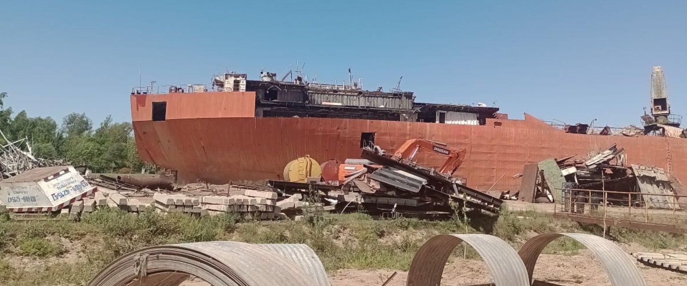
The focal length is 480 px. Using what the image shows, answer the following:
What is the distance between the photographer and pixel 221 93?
22063 millimetres

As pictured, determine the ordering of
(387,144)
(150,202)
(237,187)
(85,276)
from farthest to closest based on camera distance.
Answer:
1. (387,144)
2. (237,187)
3. (150,202)
4. (85,276)

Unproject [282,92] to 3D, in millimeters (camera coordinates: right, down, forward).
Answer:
(-3033, -2505, 23881)

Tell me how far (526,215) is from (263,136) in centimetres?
1157

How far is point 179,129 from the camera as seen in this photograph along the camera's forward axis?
22560mm

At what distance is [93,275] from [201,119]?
14.2 meters

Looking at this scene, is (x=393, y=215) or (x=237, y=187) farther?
(x=237, y=187)

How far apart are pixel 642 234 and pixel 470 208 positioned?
5234mm

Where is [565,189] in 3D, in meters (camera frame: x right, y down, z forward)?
(7.63, 1.60, 16.66)

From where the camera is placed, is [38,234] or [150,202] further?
[150,202]

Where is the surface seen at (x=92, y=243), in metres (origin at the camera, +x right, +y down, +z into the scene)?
(-5.17, 2.06, 9.79)

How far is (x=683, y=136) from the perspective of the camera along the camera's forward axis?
32.3 meters

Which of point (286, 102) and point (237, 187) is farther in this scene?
point (286, 102)

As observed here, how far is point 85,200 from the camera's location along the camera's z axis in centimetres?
1133

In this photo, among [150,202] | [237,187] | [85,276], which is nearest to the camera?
[85,276]

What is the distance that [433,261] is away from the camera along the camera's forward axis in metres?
7.34

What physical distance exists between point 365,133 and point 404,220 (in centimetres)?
958

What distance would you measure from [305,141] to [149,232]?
473 inches

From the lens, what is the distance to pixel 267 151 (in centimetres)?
2192

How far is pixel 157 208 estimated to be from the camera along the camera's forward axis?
11.7m

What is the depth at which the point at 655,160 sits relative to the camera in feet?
94.0

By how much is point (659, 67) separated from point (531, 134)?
53.9 feet

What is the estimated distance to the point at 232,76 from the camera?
24.0m
